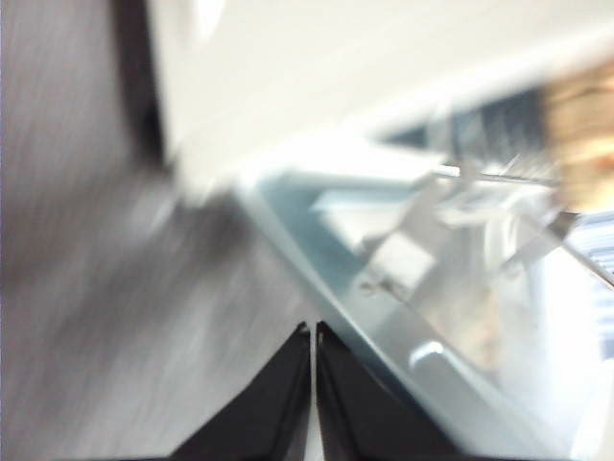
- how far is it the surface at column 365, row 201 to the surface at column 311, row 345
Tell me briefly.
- Roughly 5.4in.
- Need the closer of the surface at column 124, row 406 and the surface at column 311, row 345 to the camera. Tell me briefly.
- Should be the surface at column 311, row 345.
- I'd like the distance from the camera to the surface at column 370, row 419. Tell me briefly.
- Around 2.9in.
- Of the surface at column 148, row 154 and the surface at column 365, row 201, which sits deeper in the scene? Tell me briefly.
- The surface at column 365, row 201, by depth.
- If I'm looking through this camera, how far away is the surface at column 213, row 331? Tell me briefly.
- Close to 6.9in.
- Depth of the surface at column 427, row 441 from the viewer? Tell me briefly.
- Estimated at 2.7in.
